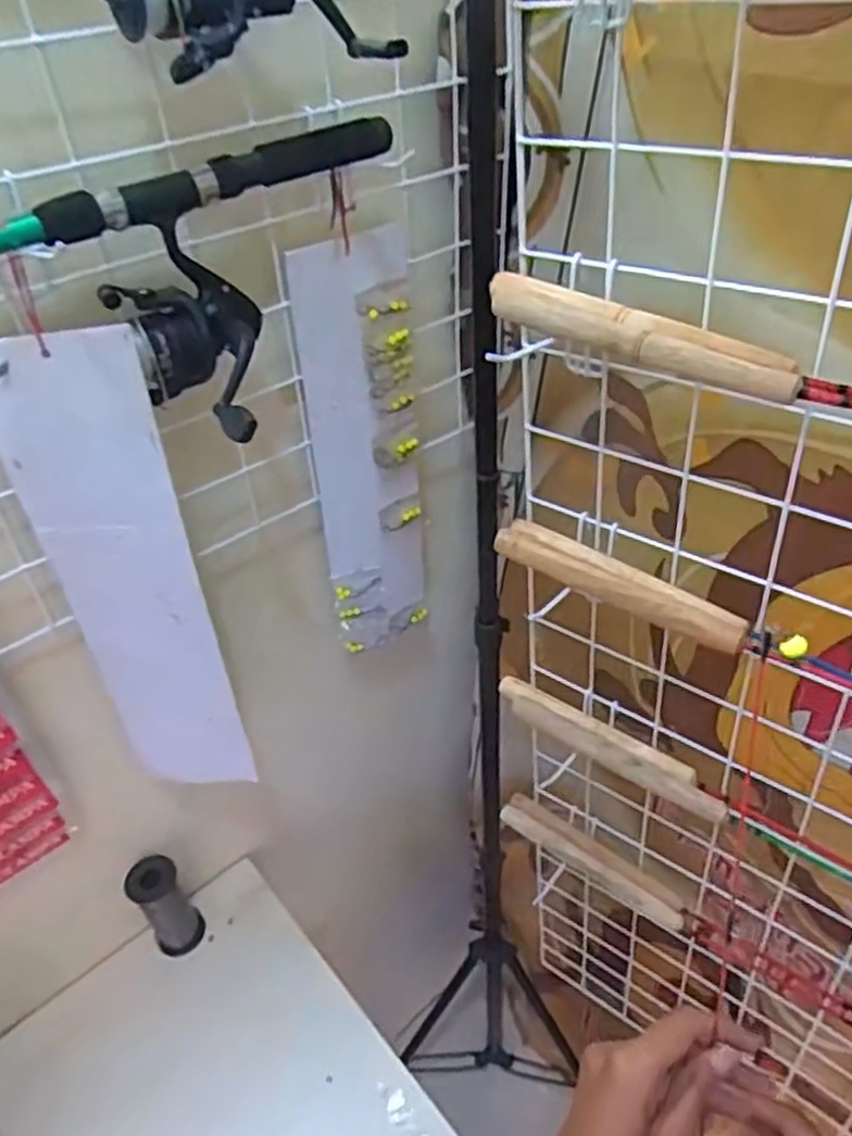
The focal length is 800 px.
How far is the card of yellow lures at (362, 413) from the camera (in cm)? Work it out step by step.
Opposite edges: (330, 239), (381, 643)
True size ~ 35.9 cm
Apparent size = sqrt((381 - 330)**2 + (643 - 239)**2) = 407 px
Distance from the camera = focal length * true size / apparent size = 800 * 35.9 / 407 = 70.6 cm
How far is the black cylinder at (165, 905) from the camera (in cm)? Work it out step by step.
Opposite edges: (140, 860), (189, 952)
True size ~ 10.7 cm
Apparent size = sqrt((189 - 140)**2 + (952 - 860)**2) = 104 px
Distance from the camera = focal length * true size / apparent size = 800 * 10.7 / 104 = 82.3 cm
